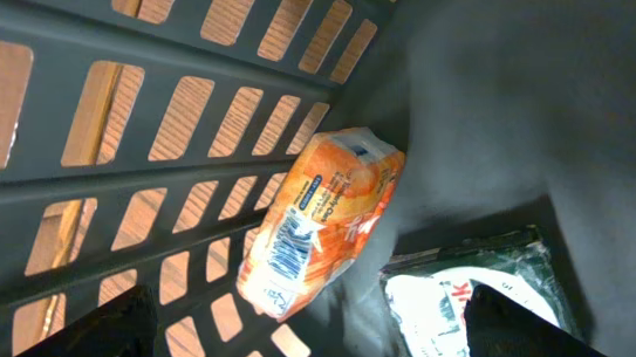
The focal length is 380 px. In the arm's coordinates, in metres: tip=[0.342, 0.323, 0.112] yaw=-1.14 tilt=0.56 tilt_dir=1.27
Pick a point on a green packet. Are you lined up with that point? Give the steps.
Green packet: at (430, 277)
Where the gripper would land: (387, 229)
Offset right in the image ≈ 0.022 m
Offset up in the image ≈ -0.012 m
Image right, in the arm's axes = (cos(yaw), sin(yaw)) = (cos(-1.14), sin(-1.14)) = (0.418, -0.909)
Image up, in the arm's axes = (-sin(yaw), cos(yaw)) = (0.909, 0.418)
Move = offset right * image right + offset up * image up = 0.022 * (0.418, -0.909) + (-0.012) * (0.909, 0.418) = (-0.002, -0.025) m
Target = tip + move = (0.342, 0.323) + (-0.002, -0.025) = (0.340, 0.298) m
Distance to move = sqrt((-0.002)^2 + (-0.025)^2) = 0.025 m
Lined up (within 0.02 m)? 0.025 >= 0.02, so no
